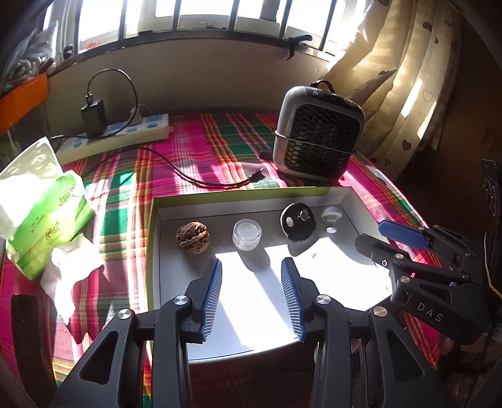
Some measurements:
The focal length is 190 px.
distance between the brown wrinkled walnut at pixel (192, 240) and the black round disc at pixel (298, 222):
0.11 metres.
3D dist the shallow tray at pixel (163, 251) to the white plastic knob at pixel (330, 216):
0.19 metres.
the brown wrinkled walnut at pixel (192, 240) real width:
0.03 metres.
